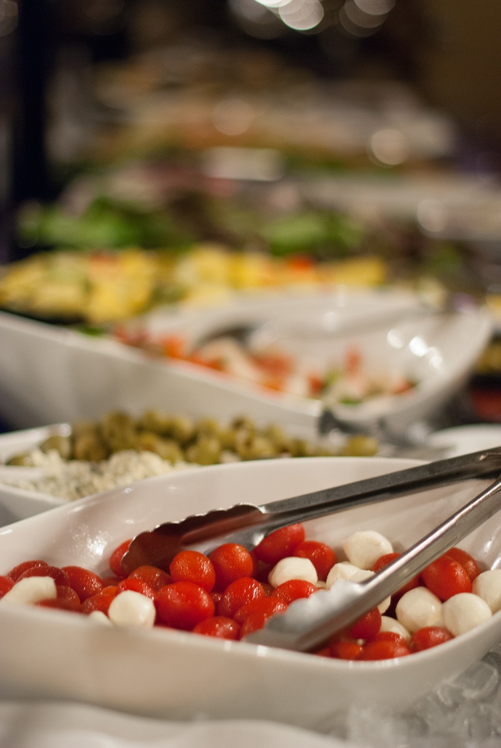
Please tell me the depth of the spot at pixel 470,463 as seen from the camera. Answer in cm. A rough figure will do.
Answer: Roughly 50 cm.
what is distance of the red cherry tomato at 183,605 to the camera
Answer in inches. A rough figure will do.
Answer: Roughly 18 in.
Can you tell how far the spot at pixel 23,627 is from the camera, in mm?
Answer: Roughly 420 mm.
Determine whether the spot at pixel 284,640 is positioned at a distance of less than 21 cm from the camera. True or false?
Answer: False.
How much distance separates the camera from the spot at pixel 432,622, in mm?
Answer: Roughly 462 mm.
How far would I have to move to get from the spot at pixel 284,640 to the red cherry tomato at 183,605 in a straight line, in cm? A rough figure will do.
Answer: Roughly 5 cm.
